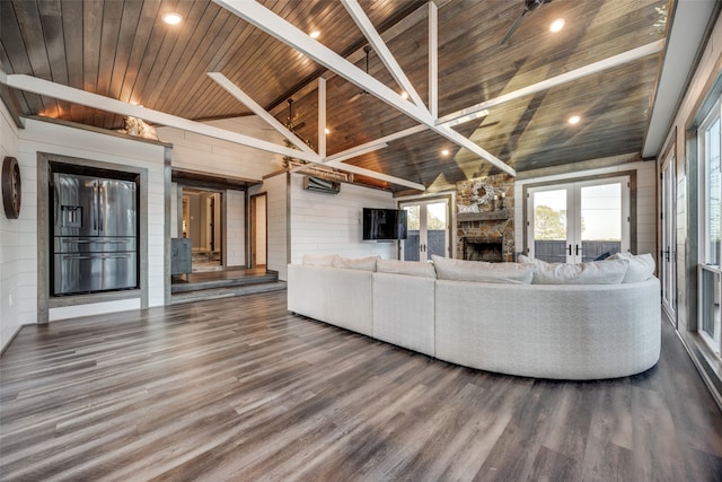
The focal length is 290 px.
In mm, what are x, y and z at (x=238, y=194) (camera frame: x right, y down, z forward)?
(-3230, -1220, 7762)

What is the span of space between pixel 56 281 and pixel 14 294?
57 centimetres

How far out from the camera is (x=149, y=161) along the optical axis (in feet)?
14.8

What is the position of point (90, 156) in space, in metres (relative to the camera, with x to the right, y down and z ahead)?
(-3.68, -1.15, 4.01)

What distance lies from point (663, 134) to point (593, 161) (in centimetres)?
161

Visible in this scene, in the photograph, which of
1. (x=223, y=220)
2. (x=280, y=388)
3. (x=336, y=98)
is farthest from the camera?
(x=223, y=220)

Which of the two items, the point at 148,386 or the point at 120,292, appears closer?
the point at 148,386

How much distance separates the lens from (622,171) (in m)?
5.26

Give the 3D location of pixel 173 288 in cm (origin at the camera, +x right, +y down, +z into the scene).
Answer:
(-333, 84, 521)

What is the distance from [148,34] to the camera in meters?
2.97

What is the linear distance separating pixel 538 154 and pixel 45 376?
293 inches

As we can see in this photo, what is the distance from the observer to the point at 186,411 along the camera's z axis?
1836 mm

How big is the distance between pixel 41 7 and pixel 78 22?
0.93ft

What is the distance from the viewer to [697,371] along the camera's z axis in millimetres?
2348

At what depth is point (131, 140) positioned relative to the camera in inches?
171

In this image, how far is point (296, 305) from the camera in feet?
13.3

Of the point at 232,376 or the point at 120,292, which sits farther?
the point at 120,292

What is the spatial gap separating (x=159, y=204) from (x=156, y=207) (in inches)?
2.3

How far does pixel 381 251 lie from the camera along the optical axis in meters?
8.66

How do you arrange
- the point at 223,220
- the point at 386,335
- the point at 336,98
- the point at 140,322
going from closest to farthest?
1. the point at 386,335
2. the point at 140,322
3. the point at 336,98
4. the point at 223,220

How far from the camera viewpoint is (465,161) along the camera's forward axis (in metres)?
6.66

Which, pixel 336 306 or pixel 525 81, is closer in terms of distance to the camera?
pixel 336 306

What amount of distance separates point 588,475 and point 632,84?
15.9 feet
